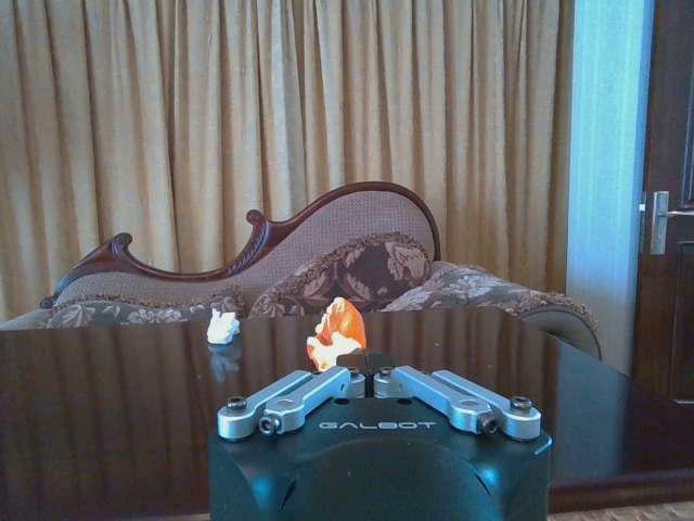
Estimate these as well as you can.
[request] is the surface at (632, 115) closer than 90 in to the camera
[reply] yes
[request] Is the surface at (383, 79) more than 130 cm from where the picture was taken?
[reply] yes
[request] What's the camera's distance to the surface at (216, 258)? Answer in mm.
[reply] 2360 mm
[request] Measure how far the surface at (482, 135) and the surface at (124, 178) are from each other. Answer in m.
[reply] 2.019 m
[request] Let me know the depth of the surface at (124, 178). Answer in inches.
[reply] 89.3 in
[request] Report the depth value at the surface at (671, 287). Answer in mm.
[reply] 1629 mm
